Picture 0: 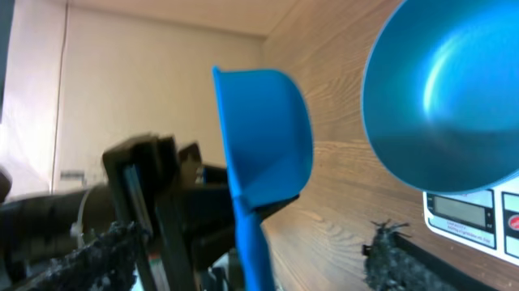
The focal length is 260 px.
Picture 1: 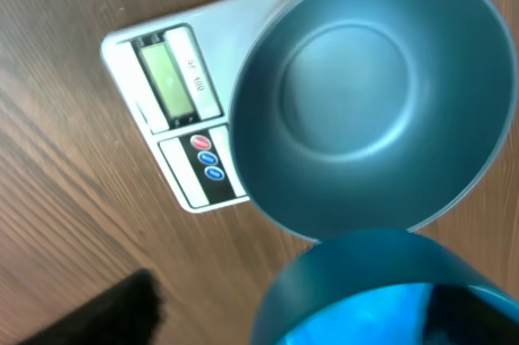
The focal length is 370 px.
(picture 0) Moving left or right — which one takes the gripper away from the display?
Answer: left
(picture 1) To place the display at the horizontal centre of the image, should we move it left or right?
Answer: right
